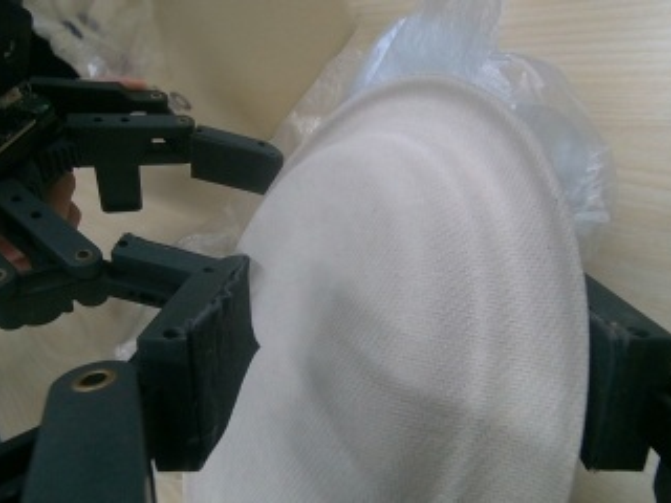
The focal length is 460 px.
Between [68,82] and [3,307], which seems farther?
[68,82]

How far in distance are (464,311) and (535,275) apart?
0.01m

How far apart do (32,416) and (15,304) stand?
16.2 centimetres

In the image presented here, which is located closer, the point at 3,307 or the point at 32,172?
the point at 3,307

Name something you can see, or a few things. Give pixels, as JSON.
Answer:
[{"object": "plate", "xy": [420, 315]}]

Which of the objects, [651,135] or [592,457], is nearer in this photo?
[592,457]

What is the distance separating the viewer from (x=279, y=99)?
0.29 m

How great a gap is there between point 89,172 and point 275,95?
228 millimetres

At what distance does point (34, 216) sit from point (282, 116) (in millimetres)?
182

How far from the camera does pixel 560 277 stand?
6.9 centimetres

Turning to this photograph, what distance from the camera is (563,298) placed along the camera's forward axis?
0.222ft

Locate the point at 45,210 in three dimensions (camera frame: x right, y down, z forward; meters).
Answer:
(-0.093, -0.013, 0.146)

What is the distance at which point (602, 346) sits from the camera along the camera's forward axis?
0.07 metres

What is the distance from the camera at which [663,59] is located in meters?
0.19

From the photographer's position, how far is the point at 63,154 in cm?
17.9

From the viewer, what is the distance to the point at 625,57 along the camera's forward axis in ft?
0.66

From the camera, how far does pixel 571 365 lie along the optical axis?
64mm

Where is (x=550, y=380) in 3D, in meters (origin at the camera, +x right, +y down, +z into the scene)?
(0.031, 0.019, 0.065)
